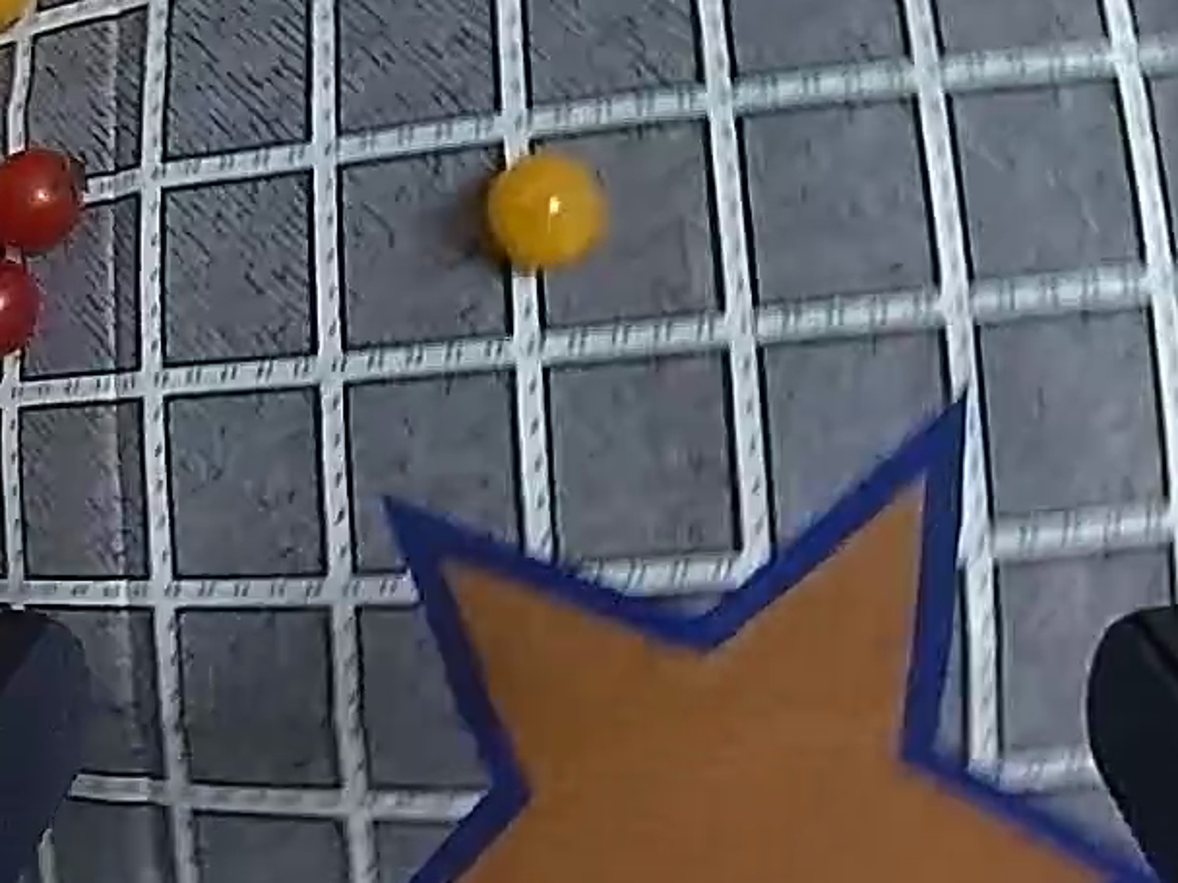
Panning a tight window horizontally from the lone yellow fruit at pixel (x=547, y=208) toward the orange star: is that a pan to the right or left?
Options: right | left
right
If I want to set a napkin beside the lone yellow fruit at pixel (x=547, y=208) on the side away from the orange star, which side of the lone yellow fruit at pixel (x=547, y=208) is that in the image, right or left?
Options: right | left
left
